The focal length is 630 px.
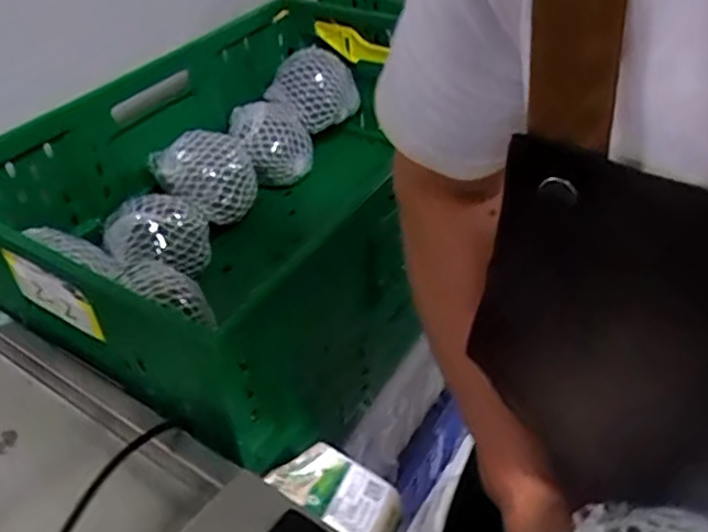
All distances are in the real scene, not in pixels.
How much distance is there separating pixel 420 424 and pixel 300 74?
0.63m

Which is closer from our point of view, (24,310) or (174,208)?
(24,310)

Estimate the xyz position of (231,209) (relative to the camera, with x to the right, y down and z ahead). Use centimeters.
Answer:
(-15.9, -7.3, 81.0)

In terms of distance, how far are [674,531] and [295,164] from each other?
71.9cm

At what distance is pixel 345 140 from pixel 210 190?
29.3 centimetres

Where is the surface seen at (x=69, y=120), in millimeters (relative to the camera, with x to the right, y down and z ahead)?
(-319, -164, 702)

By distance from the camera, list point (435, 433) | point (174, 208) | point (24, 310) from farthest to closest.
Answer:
point (435, 433)
point (174, 208)
point (24, 310)

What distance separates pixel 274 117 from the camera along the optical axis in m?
0.89

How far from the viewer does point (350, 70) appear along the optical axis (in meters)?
0.94

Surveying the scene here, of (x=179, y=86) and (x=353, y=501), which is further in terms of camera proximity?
(x=179, y=86)

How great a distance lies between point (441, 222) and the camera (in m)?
0.37

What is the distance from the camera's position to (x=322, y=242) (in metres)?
0.51

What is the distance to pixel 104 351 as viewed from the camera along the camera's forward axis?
550 millimetres

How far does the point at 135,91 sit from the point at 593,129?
0.68 metres

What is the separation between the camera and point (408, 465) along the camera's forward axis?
1.06 meters

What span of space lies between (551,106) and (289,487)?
0.35 metres

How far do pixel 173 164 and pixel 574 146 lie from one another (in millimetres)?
654

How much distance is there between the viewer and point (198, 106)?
87.7cm

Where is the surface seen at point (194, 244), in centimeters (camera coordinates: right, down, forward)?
(-19.6, -2.6, 76.4)

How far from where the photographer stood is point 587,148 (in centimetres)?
22.5

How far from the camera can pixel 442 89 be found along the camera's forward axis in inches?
12.08

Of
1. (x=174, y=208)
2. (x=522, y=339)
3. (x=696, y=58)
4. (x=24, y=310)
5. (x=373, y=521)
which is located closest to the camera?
(x=696, y=58)
